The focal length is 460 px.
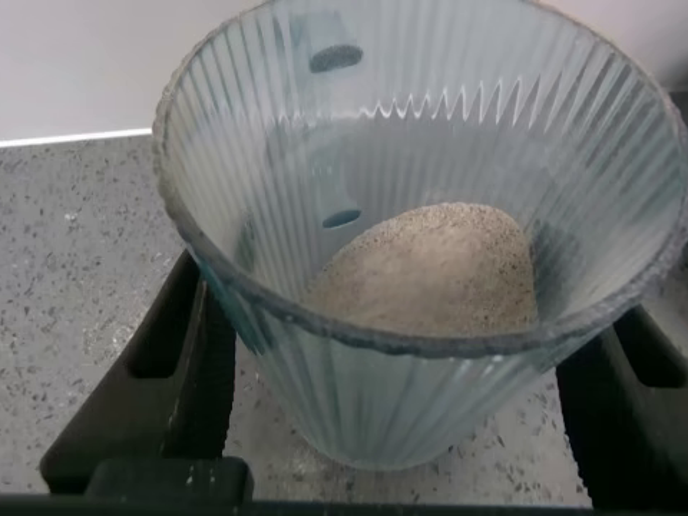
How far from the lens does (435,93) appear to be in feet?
0.414

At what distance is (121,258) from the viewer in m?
0.238

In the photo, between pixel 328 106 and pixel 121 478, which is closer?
pixel 121 478

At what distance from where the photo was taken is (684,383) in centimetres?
7.6

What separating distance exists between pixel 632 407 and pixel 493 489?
0.388ft

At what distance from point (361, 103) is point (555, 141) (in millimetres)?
52

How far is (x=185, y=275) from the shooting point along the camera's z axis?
3.80 inches

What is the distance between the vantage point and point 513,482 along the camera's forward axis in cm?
17.4

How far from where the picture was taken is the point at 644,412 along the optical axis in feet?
0.236

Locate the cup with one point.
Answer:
(426, 215)

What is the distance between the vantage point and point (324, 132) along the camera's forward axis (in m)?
0.131

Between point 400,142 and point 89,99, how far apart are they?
8.35 inches

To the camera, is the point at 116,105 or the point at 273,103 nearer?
the point at 273,103

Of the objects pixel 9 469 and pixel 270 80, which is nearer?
pixel 270 80

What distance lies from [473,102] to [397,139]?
2.4cm

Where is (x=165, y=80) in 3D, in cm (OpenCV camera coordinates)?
(-9.9, -9.8, 25.6)

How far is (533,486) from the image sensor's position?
0.173 m

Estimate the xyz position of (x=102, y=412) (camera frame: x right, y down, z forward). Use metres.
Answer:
(-0.037, 0.024, 0.071)
